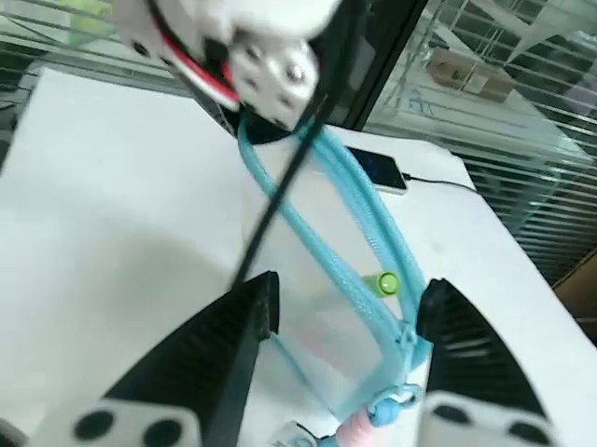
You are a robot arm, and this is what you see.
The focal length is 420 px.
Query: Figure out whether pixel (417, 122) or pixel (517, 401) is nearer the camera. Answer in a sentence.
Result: Pixel (517, 401) is in front.
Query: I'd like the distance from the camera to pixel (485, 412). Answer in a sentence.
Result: Pixel (485, 412) sits about 3.0 in away.
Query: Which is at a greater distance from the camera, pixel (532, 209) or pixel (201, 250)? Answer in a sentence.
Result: Pixel (532, 209) is further away.
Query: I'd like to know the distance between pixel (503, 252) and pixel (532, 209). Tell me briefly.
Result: Best guess: 18.5 in.
